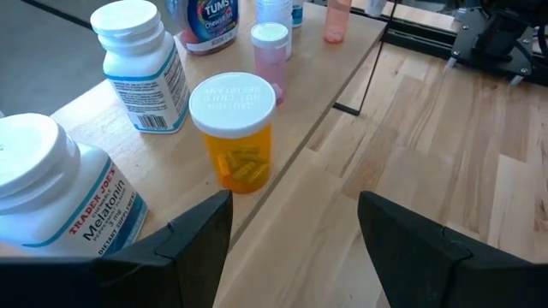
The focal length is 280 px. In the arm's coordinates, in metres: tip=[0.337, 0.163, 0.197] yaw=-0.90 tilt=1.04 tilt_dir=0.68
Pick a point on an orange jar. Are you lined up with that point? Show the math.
Orange jar: pixel (233, 99)
Going straight down, the gripper lands: below the picture
Gap right in the picture ~ -0.032 m
Gap up in the picture ~ 0.059 m
Picture right, in the arm's axes = (cos(yaw), sin(yaw)) = (cos(-0.90), sin(-0.90)) = (0.622, -0.783)
Picture up, in the arm's axes = (-sin(yaw), cos(yaw)) = (0.783, 0.622)
Move = gap right * picture right + gap up * picture up = -0.032 * (0.622, -0.783) + 0.059 * (0.783, 0.622) = (0.026, 0.062) m
Target = tip + move = (0.337, 0.163) + (0.026, 0.062) = (0.363, 0.225) m
Length of the move = sqrt(0.026**2 + 0.062**2) = 0.067 m
Lined up (within 0.02 m)? 0.067 >= 0.02, so no
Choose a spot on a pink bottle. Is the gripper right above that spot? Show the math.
Pink bottle: pixel (269, 32)
Going straight down, the gripper lands: below the picture
Gap right in the picture ~ -0.015 m
Gap up in the picture ~ 0.136 m
Picture right, in the arm's axes = (cos(yaw), sin(yaw)) = (cos(-0.90), sin(-0.90)) = (0.622, -0.783)
Picture up, in the arm's axes = (-sin(yaw), cos(yaw)) = (0.783, 0.622)
Move = gap right * picture right + gap up * picture up = -0.015 * (0.622, -0.783) + 0.136 * (0.783, 0.622) = (0.097, 0.096) m
Target = tip + move = (0.337, 0.163) + (0.097, 0.096) = (0.434, 0.259) m
Length of the move = sqrt(0.097**2 + 0.096**2) = 0.136 m
Lined up (within 0.02 m)? 0.136 >= 0.02, so no
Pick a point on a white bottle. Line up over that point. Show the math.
White bottle: pixel (141, 64)
Going straight down, the gripper lands: below the picture
Gap right in the picture ~ -0.094 m
Gap up in the picture ~ 0.099 m
Picture right, in the arm's axes = (cos(yaw), sin(yaw)) = (cos(-0.90), sin(-0.90)) = (0.622, -0.783)
Picture up, in the arm's axes = (-sin(yaw), cos(yaw)) = (0.783, 0.622)
Move = gap right * picture right + gap up * picture up = -0.094 * (0.622, -0.783) + 0.099 * (0.783, 0.622) = (0.019, 0.135) m
Target = tip + move = (0.337, 0.163) + (0.019, 0.135) = (0.356, 0.298) m
Length of the move = sqrt(0.019**2 + 0.135**2) = 0.136 m
Already lined up (within 0.02 m)? 0.136 >= 0.02, so no
